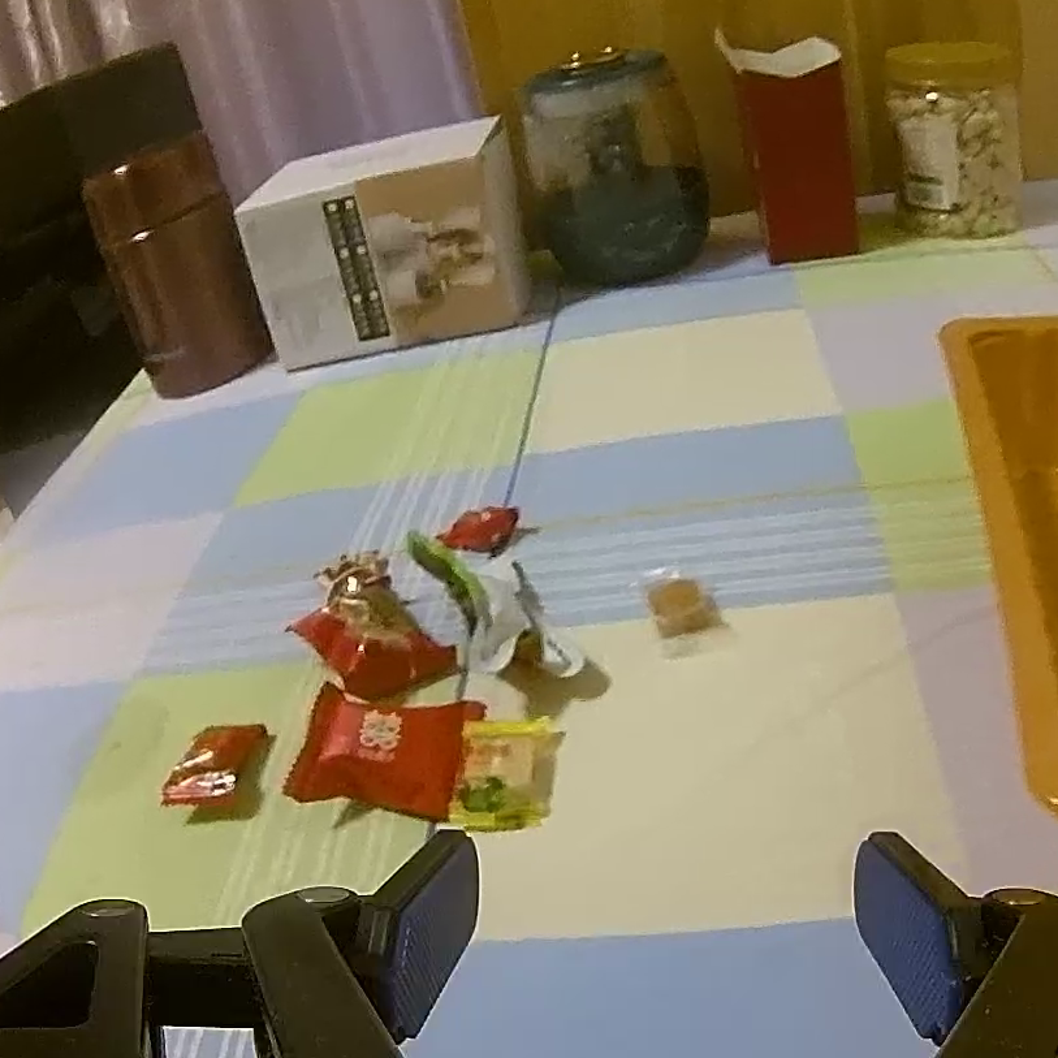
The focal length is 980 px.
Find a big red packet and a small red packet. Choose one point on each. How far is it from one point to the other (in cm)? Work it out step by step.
Big red packet: pixel (380, 750), depth ≈ 32.5 cm
Small red packet: pixel (214, 763), depth ≈ 34.2 cm
Offset across the image ≈ 7.4 cm
Depth offset = 34.2 − 32.5 = 1.7 cm
Total distance = √(offset across the image² + depth offset²) = √(7.4² + 1.7²) = 7.6 cm
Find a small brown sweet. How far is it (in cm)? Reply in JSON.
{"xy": [682, 610], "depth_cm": 37.6}
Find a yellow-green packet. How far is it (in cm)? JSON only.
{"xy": [506, 772], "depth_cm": 32.3}
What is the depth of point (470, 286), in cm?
63.1
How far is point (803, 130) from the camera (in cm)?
58.4
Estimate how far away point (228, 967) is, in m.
0.08
